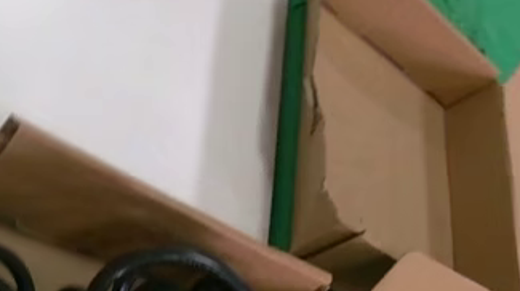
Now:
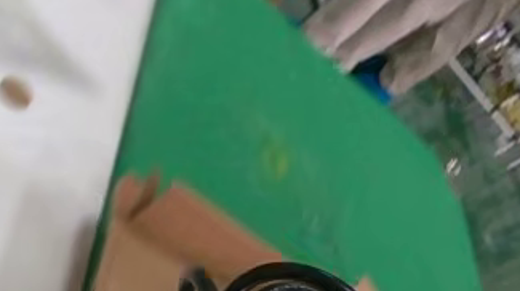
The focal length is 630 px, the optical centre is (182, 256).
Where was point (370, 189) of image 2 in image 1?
out of view
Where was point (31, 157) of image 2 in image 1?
out of view
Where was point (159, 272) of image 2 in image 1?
[343, 45]
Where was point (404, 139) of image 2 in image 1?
out of view
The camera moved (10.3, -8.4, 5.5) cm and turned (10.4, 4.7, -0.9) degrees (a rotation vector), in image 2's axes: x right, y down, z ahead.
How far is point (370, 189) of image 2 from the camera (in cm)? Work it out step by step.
Same point in image 1: out of view, so can't triangulate
Estimated depth: about 78.0 cm
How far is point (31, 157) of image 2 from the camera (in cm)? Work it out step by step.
Same point in image 1: out of view, so can't triangulate
Estimated depth: about 43.9 cm
